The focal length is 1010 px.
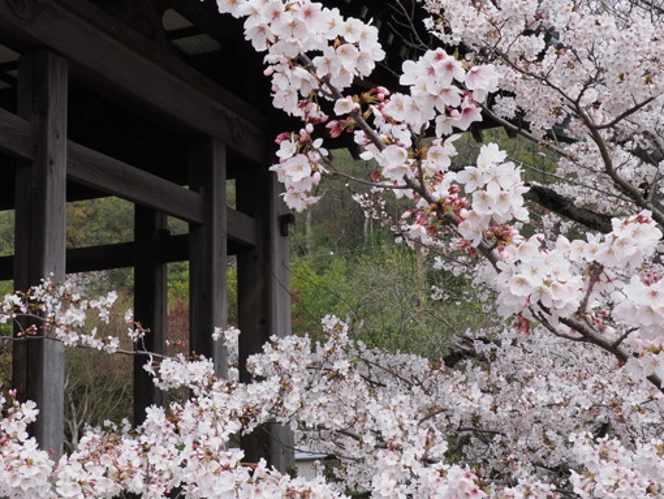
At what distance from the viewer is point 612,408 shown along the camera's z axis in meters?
4.73

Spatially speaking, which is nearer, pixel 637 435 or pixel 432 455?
pixel 432 455

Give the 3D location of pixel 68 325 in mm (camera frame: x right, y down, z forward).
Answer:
(-938, 269, 3575)

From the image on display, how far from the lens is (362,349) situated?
251 inches

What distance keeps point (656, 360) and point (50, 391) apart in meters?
2.54

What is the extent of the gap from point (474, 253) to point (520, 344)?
489cm

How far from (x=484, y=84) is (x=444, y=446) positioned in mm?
2008

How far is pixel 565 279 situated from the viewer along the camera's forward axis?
1694 millimetres

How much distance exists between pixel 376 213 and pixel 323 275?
11453mm

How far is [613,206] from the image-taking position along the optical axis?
253 inches

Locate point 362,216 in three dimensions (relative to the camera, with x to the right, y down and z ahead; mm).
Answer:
(545, -598, 18428)

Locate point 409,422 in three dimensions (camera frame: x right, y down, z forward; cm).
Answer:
(29, 65, 393)

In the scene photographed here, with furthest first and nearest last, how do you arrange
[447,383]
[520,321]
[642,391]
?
1. [447,383]
2. [642,391]
3. [520,321]

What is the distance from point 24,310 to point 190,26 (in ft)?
7.56

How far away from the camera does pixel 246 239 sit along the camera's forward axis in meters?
5.39

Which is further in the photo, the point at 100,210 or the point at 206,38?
the point at 100,210

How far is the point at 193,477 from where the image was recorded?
2974mm

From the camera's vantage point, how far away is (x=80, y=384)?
15.6 m

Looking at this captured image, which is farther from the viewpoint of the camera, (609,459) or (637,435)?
(637,435)

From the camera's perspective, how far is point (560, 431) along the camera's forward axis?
549 cm

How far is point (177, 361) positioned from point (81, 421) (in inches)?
447

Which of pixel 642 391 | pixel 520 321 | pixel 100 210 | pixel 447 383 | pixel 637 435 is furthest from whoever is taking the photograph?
pixel 100 210

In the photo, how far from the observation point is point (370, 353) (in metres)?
6.42
